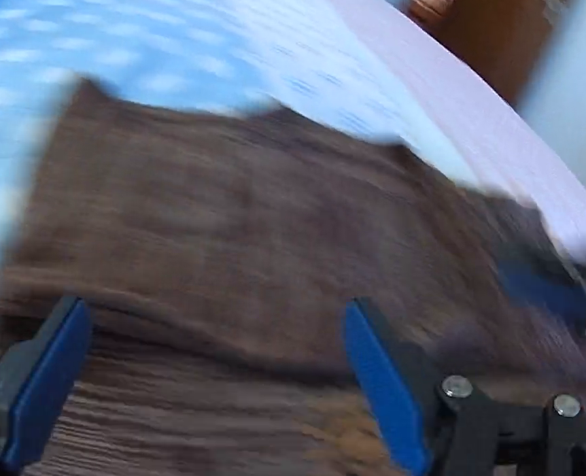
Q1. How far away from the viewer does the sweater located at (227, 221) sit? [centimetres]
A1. About 22.9 cm

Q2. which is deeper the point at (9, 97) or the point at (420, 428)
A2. The point at (9, 97)

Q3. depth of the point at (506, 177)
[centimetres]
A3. About 45.9 cm

